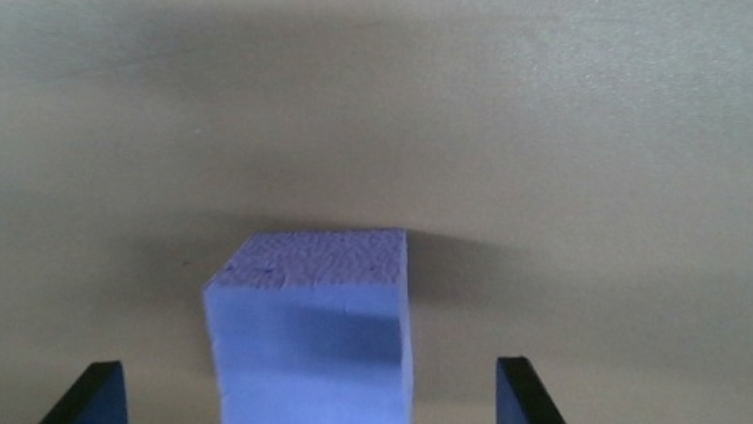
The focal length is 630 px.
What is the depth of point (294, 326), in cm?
19.1
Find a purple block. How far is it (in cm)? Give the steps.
Location: (305, 307)
Endpoints: (214, 355), (409, 350)
Span in the image = √((409 − 214)² + (355 − 350)²) = 195 px
Real span ≈ 6.0 cm
Distance from the camera = focal length × real span ÷ span in the image = 630 × 6.0 ÷ 195 = 19.4 cm
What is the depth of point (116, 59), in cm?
24.4
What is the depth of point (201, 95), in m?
0.243
